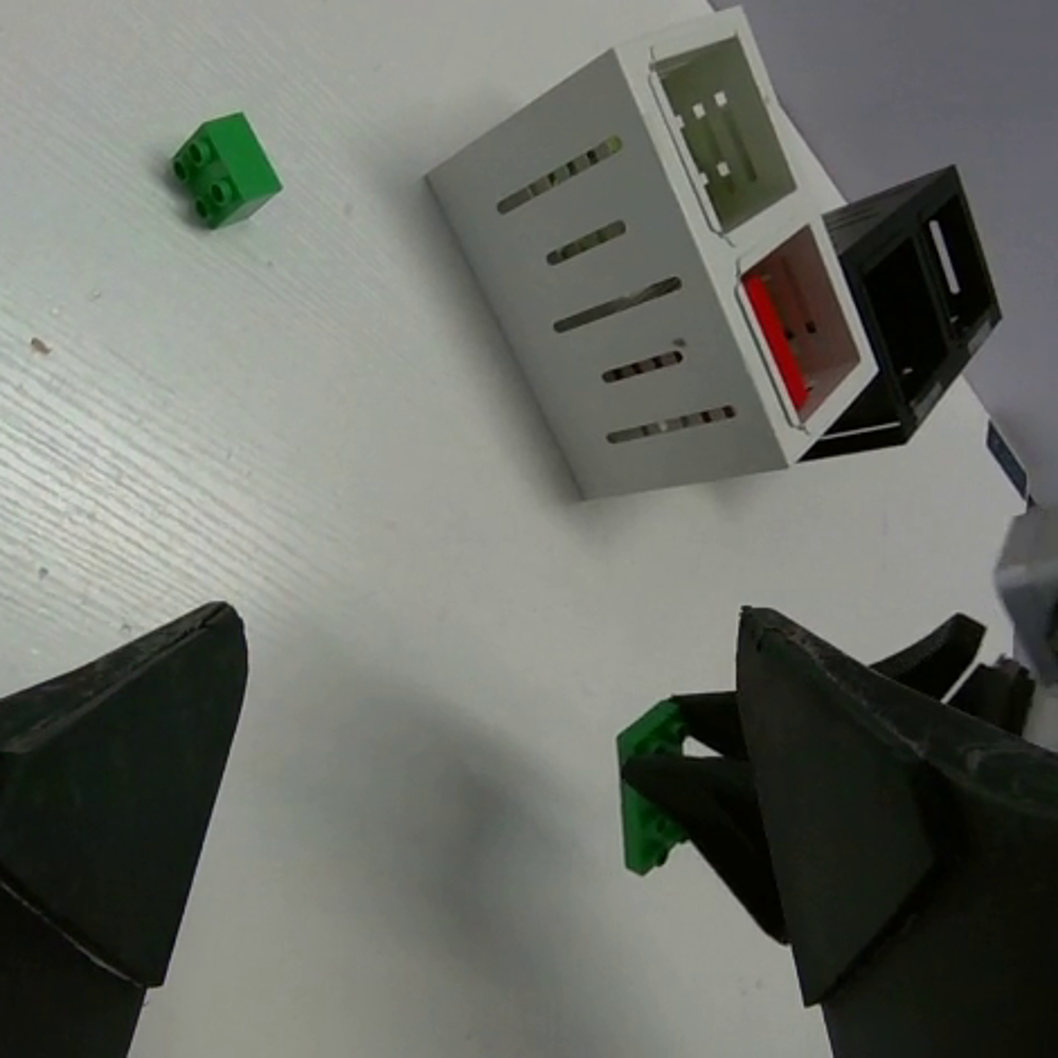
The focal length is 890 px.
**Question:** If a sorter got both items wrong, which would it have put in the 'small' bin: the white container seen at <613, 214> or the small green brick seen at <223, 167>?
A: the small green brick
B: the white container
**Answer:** B

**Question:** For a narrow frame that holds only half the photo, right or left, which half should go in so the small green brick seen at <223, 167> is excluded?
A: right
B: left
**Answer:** A

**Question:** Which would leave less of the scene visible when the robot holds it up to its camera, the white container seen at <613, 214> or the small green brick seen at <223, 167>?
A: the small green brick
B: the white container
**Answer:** B

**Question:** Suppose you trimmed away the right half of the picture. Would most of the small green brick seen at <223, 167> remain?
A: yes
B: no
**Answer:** A

